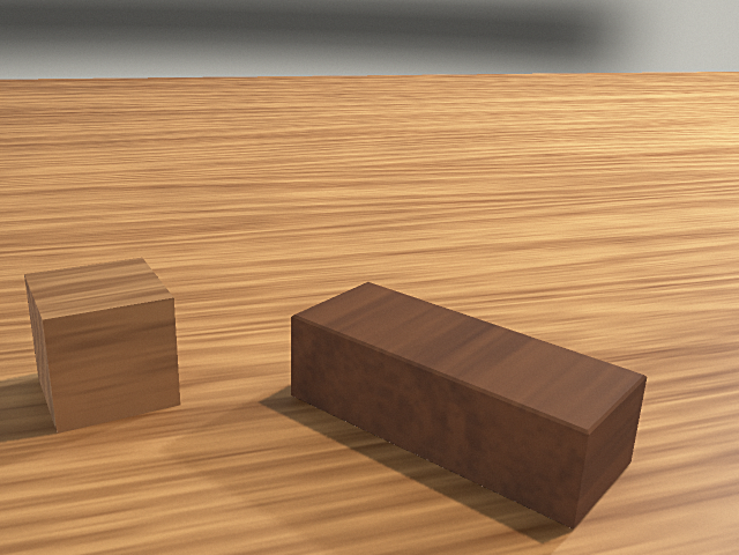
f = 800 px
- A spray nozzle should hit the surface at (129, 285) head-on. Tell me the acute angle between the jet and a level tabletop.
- about 90°
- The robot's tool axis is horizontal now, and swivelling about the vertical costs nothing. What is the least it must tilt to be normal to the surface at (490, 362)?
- about 90°
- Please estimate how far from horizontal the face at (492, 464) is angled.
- about 90°
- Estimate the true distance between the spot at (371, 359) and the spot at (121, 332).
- about 7.7 centimetres
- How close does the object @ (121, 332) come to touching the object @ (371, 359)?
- about 3.7 centimetres
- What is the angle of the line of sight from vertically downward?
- about 68°
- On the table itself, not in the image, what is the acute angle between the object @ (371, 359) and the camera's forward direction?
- about 52°
